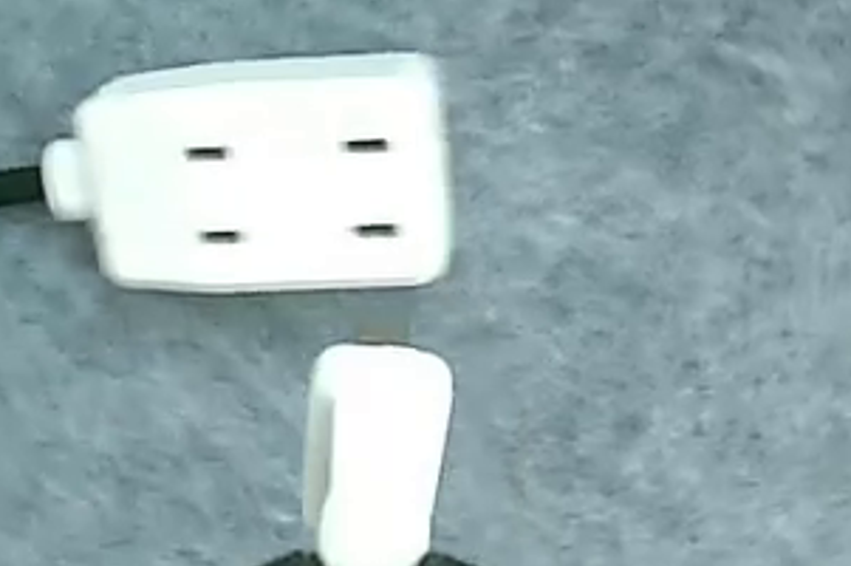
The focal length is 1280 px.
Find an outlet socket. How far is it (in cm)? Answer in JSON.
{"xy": [261, 174], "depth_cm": 19.1}
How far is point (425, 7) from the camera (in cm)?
20.0
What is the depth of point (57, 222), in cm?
20.9
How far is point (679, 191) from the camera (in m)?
0.203
